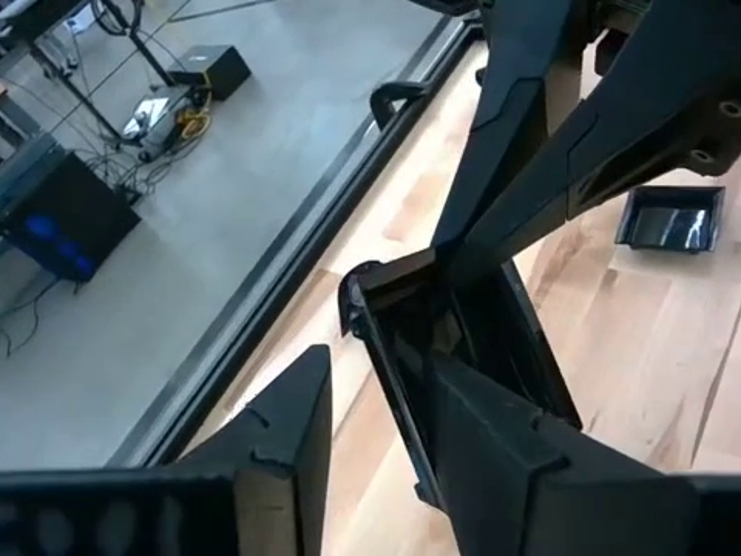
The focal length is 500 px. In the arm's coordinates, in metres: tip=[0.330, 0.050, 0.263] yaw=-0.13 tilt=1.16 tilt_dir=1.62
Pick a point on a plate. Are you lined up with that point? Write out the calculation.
Plate: pixel (485, 329)
Where the gripper would land if lowered straight down: (382, 372)
Error right in the picture ≈ 0.024 m
Error up in the picture ≈ 0.020 m
Picture right, in the arm's axes = (cos(yaw), sin(yaw)) = (cos(-0.13), sin(-0.13)) = (0.992, -0.130)
Picture up, in the arm's axes = (-sin(yaw), cos(yaw)) = (0.130, 0.992)
Move = error right × picture right + error up × picture up = 0.024 × (0.992, -0.130) + 0.020 × (0.130, 0.992) = (0.026, 0.017) m
New position = tip + move = (0.330, 0.050) + (0.026, 0.017) = (0.356, 0.067) m
Distance to move = √(0.026² + 0.017²) = 0.031 m
Lined up (within 0.02 m)? 0.031 ≥ 0.02, so no
